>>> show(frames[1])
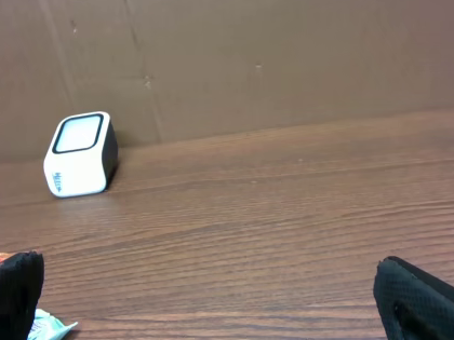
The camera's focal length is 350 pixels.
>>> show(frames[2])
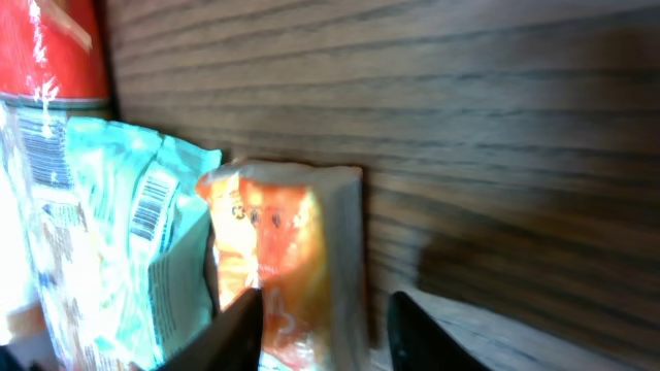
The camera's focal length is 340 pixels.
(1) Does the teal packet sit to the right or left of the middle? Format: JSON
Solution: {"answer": "left"}
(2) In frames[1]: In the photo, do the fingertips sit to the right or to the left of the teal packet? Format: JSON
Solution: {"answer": "right"}
